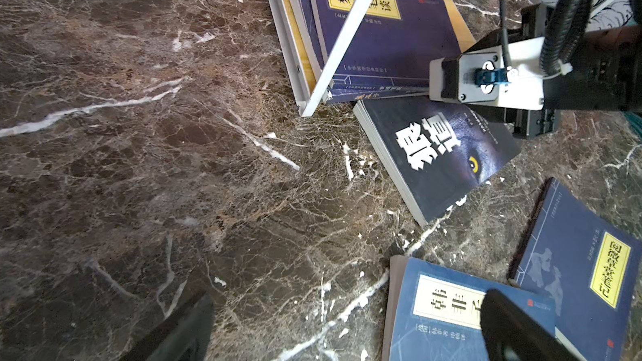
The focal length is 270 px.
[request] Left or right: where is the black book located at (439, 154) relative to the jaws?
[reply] Right.
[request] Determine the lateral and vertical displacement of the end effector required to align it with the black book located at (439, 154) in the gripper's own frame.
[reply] Right by 12 cm; down by 6 cm.
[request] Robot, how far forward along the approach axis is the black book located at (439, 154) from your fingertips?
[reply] 22 cm.
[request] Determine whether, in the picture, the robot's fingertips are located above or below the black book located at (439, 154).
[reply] Below.
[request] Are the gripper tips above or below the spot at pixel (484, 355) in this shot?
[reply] Above.
